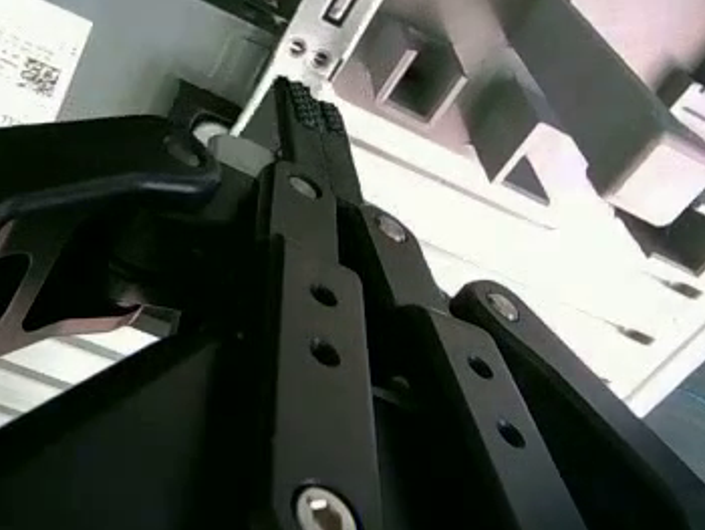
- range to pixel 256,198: 0.118 m
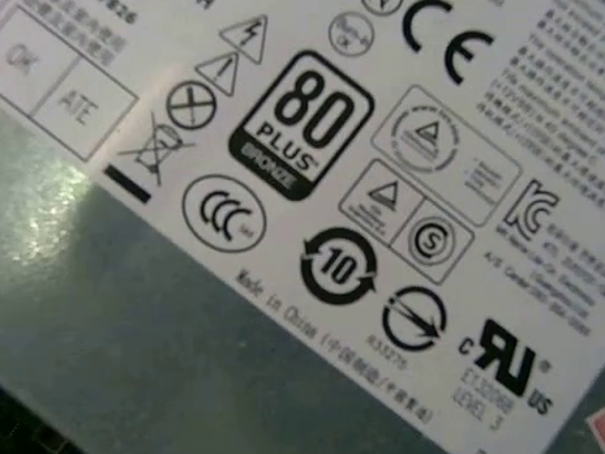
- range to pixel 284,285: 0.046 m
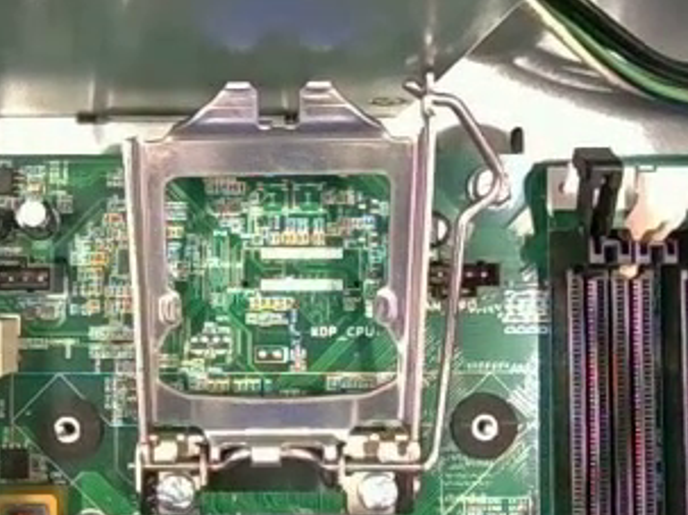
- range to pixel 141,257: 0.143 m
